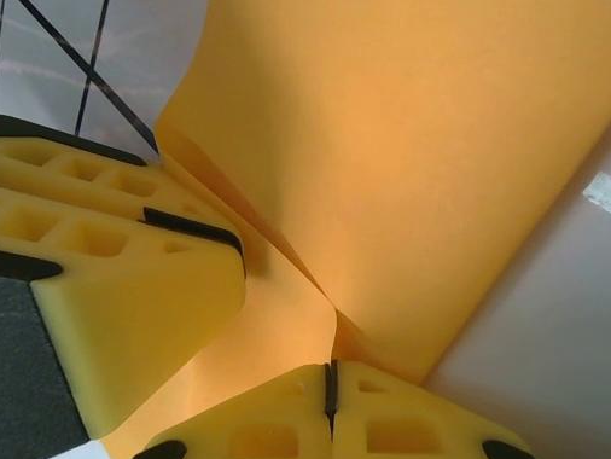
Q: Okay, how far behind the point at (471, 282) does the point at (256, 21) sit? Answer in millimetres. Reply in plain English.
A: Roughly 29 millimetres farther from the camera.
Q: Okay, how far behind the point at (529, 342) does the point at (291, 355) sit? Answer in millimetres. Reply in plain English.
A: Roughly 36 millimetres farther from the camera.
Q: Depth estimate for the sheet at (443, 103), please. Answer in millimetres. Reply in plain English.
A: Roughly 79 millimetres.
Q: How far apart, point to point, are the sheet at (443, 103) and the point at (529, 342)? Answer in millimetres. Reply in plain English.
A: The distance is about 41 millimetres.
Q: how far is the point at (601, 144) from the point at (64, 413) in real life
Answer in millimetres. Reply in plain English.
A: The distance is about 97 millimetres.
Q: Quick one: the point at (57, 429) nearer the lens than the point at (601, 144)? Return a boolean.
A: false
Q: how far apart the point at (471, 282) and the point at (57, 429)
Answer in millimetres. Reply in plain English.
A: I'd say 77 millimetres.
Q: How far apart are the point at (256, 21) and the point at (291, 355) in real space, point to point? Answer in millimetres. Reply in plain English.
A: The distance is about 76 millimetres.
